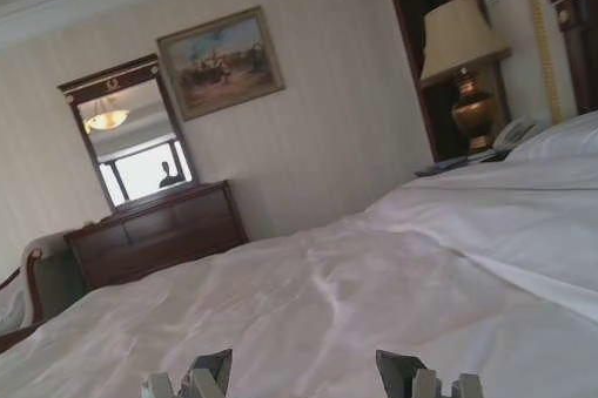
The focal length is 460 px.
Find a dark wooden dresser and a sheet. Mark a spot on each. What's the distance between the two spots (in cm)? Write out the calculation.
Dark wooden dresser: pixel (193, 223), depth ~ 309.7 cm
Sheet: pixel (509, 272), depth ~ 60.8 cm
Gap across the image ~ 94.6 cm
Depth gap = 309.7 - 60.8 = 248.9 cm
Distance = sqrt(gap across the image**2 + depth gap**2) = sqrt(94.6**2 + 248.9**2) = 266.3 cm
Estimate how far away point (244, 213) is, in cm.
360.4
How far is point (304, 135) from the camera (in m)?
3.528
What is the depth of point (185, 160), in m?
3.456
